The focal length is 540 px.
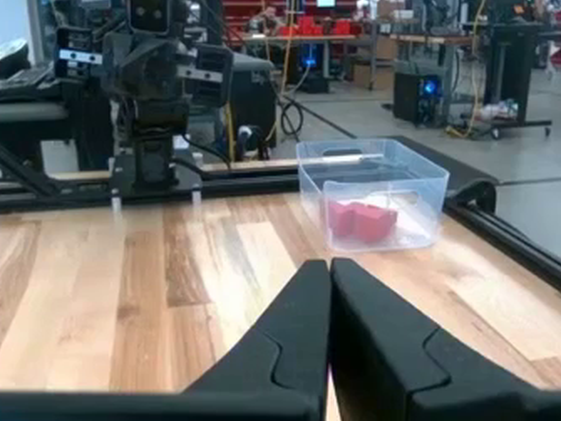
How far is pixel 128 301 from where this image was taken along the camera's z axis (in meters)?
0.495

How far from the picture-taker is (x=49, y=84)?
1134 millimetres

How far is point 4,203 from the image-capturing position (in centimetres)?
70.1

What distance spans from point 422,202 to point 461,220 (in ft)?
0.369

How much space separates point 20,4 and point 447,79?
12.168 feet

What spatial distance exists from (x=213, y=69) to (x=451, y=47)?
4.594m

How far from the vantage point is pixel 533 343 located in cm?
43.3

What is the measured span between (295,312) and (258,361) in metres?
0.016

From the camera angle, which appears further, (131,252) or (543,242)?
(543,242)

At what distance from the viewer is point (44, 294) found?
505 mm

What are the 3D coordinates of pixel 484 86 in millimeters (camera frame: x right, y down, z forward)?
(1765, -1072, 4656)

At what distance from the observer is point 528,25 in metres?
4.329

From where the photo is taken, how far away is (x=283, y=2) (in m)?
4.855

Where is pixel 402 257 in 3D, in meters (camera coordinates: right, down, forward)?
(0.129, 0.049, 0.577)

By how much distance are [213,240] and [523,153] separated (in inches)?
158.45

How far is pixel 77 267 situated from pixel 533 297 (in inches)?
17.44

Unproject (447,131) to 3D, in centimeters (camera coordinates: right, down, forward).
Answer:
(143.9, -67.9, 465.3)

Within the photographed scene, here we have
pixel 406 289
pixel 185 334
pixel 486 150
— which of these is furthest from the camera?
pixel 486 150

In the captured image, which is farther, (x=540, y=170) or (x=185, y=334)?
(x=540, y=170)

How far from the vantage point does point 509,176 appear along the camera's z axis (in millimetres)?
3594

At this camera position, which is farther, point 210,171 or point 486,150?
point 486,150

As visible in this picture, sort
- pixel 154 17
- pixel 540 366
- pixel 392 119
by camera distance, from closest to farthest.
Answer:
pixel 540 366 → pixel 154 17 → pixel 392 119

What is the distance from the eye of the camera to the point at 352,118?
15.818 feet
